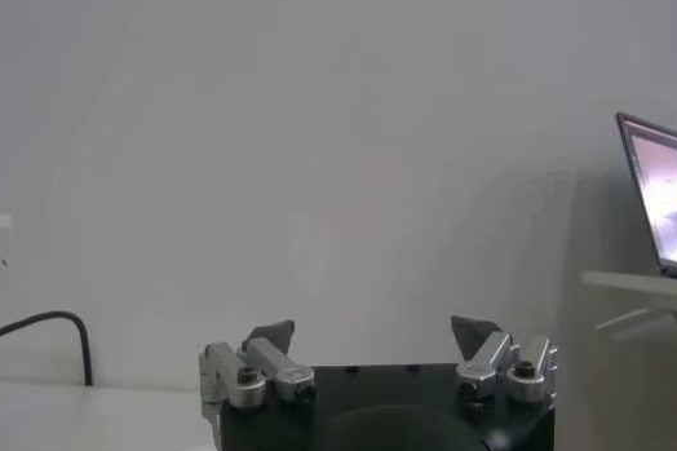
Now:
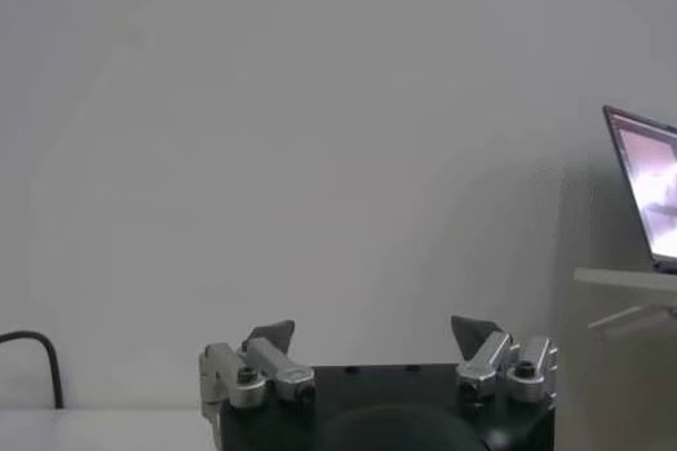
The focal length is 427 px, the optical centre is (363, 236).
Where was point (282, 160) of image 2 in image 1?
[301, 158]
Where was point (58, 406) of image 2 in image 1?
[88, 383]
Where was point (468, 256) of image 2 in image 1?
[478, 255]
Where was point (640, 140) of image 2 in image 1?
[652, 146]
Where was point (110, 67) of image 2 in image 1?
[143, 66]
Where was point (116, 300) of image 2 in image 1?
[143, 286]
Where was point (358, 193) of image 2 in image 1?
[373, 191]
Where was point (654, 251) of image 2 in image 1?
[662, 256]
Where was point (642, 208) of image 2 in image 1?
[651, 214]
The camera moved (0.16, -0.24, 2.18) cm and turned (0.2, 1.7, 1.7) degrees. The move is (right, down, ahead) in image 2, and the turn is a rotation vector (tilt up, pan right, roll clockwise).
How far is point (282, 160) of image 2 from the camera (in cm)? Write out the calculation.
In image 1: (301, 158)
Lens distortion: small
With the camera's turn undone = (301, 158) rotated by (-0.2, -1.7, -1.7) degrees = (286, 161)
Parallax in x = 286 - 282 = 4 px, too small to triangulate
Depth ~ 53.4 cm
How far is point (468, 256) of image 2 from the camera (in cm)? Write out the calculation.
In image 1: (478, 255)
Lens distortion: small
With the camera's turn undone = (478, 255) rotated by (-0.2, -1.7, -1.7) degrees = (465, 253)
Parallax in x = 465 - 468 = -3 px, too small to triangulate
Depth ~ 60.7 cm
